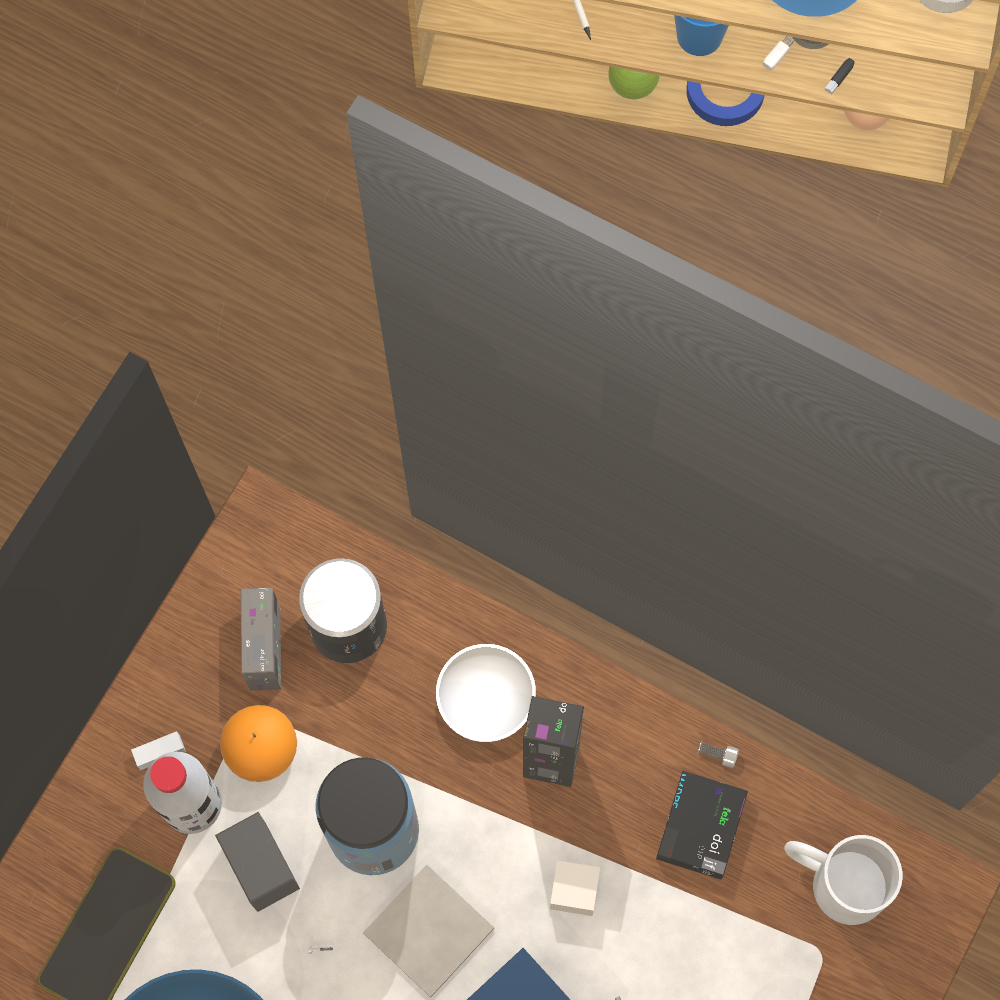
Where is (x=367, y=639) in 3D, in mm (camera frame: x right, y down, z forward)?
(-122, 129, 2113)

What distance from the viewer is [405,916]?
2092 mm

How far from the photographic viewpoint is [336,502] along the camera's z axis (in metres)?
3.16

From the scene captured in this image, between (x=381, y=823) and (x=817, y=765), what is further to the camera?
(x=817, y=765)

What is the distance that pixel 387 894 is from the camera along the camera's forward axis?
2.10 meters

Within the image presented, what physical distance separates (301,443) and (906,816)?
38.00 inches

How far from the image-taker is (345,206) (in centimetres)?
329.5

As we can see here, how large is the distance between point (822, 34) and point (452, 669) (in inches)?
47.97

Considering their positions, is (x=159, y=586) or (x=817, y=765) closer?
(x=159, y=586)

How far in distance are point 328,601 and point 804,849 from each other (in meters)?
0.48

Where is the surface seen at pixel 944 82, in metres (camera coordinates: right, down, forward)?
(0.610, -0.573, 3.146)

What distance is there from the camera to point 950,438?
6.409 ft

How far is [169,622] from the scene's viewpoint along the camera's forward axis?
7.177 feet

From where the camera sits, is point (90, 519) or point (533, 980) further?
point (90, 519)

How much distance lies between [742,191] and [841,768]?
84.5 centimetres

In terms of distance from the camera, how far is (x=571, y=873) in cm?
207.0

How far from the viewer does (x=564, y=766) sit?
6.716 feet
